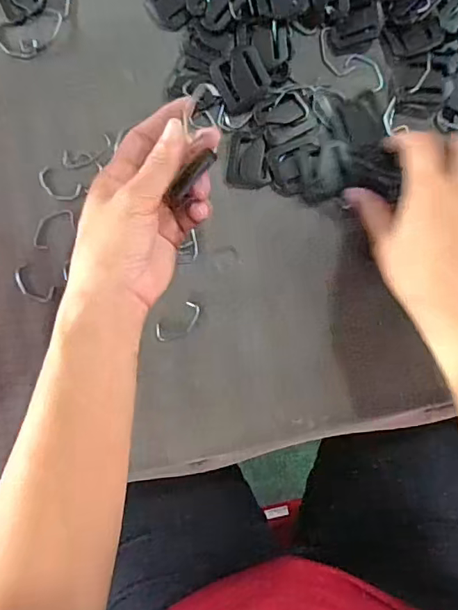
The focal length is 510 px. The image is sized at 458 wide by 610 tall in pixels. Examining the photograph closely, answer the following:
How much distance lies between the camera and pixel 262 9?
1.192 ft

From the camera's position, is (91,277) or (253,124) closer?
(91,277)

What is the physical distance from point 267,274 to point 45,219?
0.560 feet

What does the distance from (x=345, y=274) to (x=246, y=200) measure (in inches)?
3.50

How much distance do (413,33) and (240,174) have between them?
0.503 ft

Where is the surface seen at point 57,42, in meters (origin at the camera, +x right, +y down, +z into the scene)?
(-0.129, -0.198, 0.397)

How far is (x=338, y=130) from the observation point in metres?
0.36

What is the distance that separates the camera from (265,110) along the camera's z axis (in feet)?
1.21

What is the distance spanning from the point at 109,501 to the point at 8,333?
0.17 metres

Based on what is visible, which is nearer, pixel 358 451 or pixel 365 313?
pixel 365 313

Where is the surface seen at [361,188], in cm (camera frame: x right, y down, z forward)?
(9.3, -8.2, 35.7)

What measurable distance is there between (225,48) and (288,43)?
45mm

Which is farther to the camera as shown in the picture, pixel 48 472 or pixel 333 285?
pixel 333 285

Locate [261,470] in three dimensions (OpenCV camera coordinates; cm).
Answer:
(6.4, 32.2, 96.7)

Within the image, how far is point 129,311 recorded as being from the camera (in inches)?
11.58

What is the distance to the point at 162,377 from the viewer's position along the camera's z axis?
36.5cm

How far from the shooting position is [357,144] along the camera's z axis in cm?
35.9

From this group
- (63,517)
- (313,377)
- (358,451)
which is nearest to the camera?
(63,517)

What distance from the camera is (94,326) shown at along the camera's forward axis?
0.925 ft

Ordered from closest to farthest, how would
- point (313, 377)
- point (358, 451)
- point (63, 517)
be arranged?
point (63, 517) < point (313, 377) < point (358, 451)

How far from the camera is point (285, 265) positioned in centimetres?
36.5

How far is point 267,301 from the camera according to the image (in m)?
0.36

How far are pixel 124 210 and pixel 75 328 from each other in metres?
0.07
